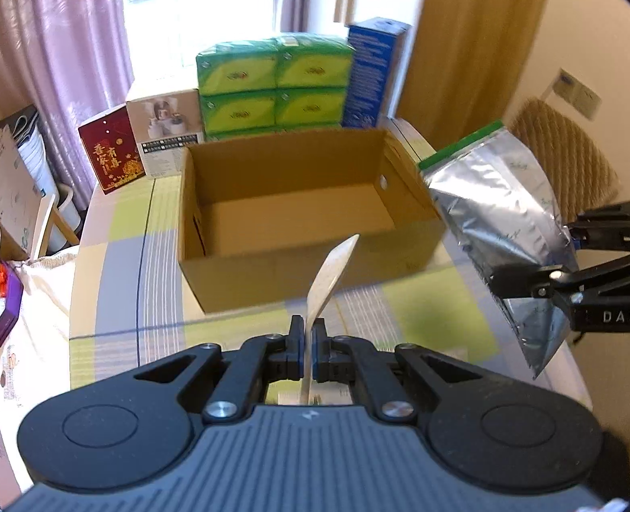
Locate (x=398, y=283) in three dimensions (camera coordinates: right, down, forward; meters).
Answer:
(0.130, 0.043, 0.451)

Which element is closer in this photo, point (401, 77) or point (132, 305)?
point (132, 305)

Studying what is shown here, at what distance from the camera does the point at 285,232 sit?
18.99 inches

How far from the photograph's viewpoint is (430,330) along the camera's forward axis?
1.337ft

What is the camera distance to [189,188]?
14.49 inches

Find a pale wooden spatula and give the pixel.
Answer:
[330, 277]

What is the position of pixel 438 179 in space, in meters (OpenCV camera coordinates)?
(0.074, -0.045, 0.163)

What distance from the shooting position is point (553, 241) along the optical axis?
139 mm

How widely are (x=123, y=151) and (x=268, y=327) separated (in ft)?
1.380

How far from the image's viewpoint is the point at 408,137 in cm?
69.9

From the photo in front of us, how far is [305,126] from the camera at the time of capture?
0.542 metres

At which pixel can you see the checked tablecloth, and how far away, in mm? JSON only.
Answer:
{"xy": [127, 252], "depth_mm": 428}

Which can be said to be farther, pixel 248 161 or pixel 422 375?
pixel 248 161

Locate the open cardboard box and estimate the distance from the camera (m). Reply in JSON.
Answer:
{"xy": [300, 273], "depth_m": 0.358}

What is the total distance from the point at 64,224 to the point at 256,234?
1.239 metres

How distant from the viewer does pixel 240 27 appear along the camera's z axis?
1.175m

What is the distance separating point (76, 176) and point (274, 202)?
1.425 m

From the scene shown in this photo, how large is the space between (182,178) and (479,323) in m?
0.486

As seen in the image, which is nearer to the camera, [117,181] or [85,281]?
[85,281]

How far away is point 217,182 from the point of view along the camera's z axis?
0.465 metres
